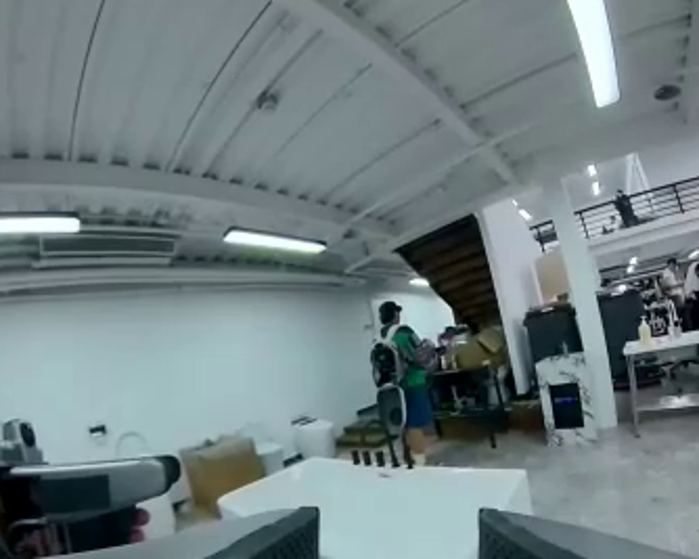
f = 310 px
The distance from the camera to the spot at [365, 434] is 13ft.
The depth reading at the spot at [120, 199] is 8ft.
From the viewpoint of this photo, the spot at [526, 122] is 8ft away.
